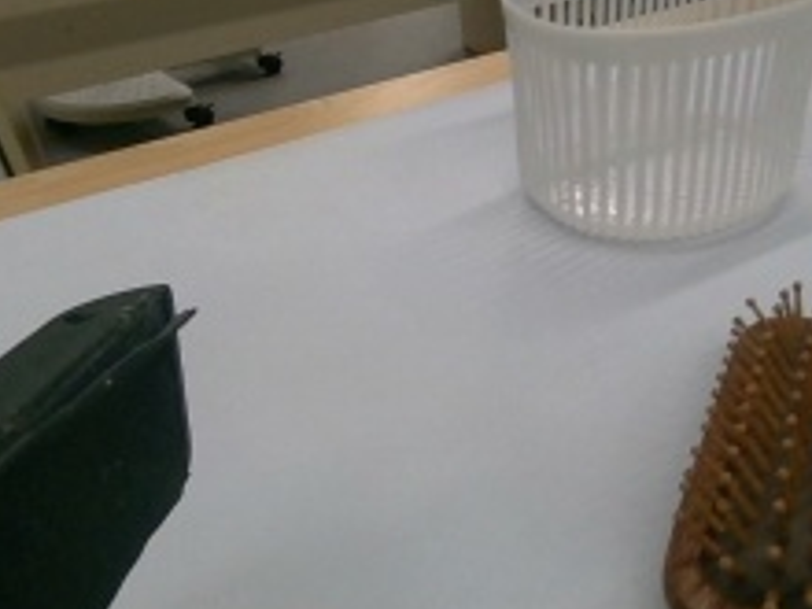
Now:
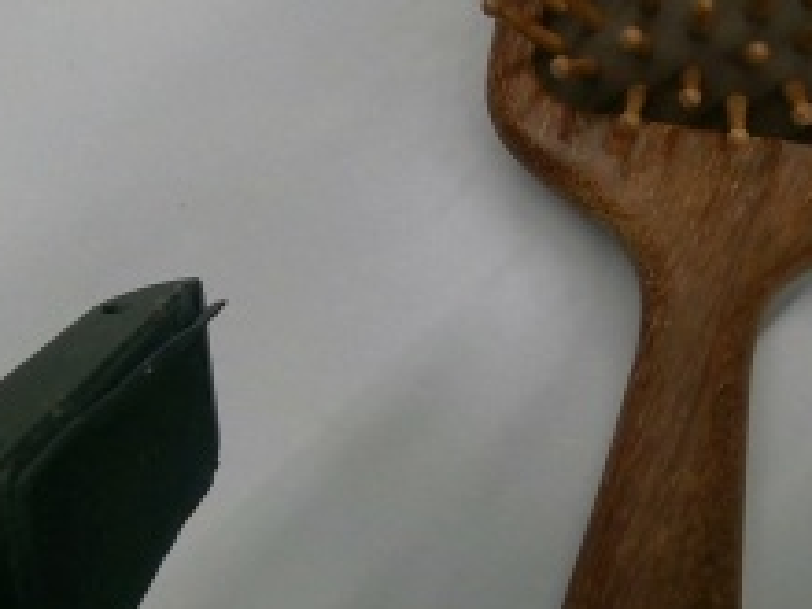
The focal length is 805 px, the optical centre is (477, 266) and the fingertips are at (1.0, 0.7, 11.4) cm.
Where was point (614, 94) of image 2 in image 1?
[757, 591]
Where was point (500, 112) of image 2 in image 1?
[672, 589]
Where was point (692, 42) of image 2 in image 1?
out of view
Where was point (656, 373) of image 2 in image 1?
out of view
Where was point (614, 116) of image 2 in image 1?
[756, 606]
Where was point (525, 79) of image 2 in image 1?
[693, 571]
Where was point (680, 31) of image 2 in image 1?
[804, 559]
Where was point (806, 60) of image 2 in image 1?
out of view
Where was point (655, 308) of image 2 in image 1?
out of view
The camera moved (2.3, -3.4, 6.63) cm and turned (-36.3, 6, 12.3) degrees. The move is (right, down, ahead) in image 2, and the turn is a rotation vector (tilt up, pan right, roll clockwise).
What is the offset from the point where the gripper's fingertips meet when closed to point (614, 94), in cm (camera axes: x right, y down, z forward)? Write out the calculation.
Match in image 1: (757, 591)
Lens distortion: small
With the camera's turn undone = (757, 591) rotated by (36.3, -6, -12.3) degrees = (663, 7)
Parallax in y = 7 - 94 = -87 px
Pixels from centre = 7 - 266 = -259 px
Depth = (focal length * move down - pixels from centre * move ahead) / parallax = (805 * (-3.4) - (-259) * 6.63) / (-87) = (-2737 - (-1717.17)) / (-87) = -1019.83 / (-87) = 11.7 cm
Right of the camera = (x - centre x) * depth / focal length = (614 - 477) * 11.7 / 805 = 2.0 cm
Down from the camera = (y - centre y) * depth / focal length = (94 - 266) * 11.7 / 805 = -2.5 cm
Offset = (right, down, depth) - fingertips = (2.0, -2.5, 11.7) - (1.0, 0.7, 11.4) = (1.0, -3.2, 0.3) cm
Between the fingers? no
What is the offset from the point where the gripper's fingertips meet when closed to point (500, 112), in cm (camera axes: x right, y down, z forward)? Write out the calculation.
Match in image 1: (672, 589)
Lens distortion: small
With the camera's turn undone = (672, 589) rotated by (36.3, -6, -12.3) degrees = (585, 23)
Parallax in y = 23 - 112 = -89 px
Pixels from centre = 23 - 266 = -243 px
Depth = (focal length * move down - pixels from centre * move ahead) / parallax = (805 * (-3.4) - (-243) * 6.63) / (-89) = (-2737 - (-1611.09)) / (-89) = -1125.91 / (-89) = 12.7 cm
Right of the camera = (x - centre x) * depth / focal length = (500 - 477) * 12.7 / 805 = 0.4 cm
Down from the camera = (y - centre y) * depth / focal length = (112 - 266) * 12.7 / 805 = -2.4 cm
Offset = (right, down, depth) - fingertips = (0.4, -2.4, 12.7) - (1.0, 0.7, 11.4) = (-0.6, -3.1, 1.3) cm
Between the fingers? no
